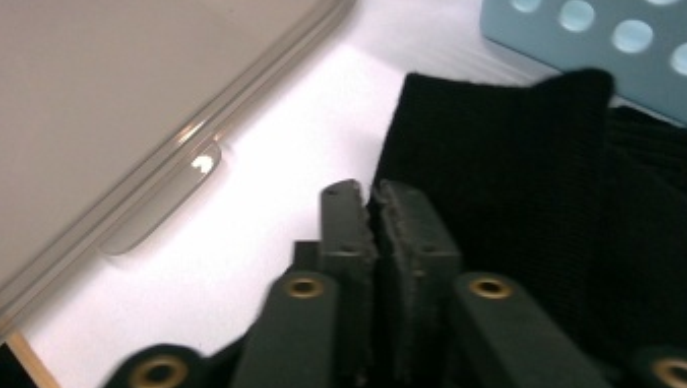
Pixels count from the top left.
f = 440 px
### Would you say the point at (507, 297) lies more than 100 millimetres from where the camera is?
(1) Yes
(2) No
2

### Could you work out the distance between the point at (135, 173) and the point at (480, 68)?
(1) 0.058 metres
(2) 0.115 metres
2

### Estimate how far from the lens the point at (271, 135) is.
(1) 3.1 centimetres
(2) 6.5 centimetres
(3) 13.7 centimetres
3

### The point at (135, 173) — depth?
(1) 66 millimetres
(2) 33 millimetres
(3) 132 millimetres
3

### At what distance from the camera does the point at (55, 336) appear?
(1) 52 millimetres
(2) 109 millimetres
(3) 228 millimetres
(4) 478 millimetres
2

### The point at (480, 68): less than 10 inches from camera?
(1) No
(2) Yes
2

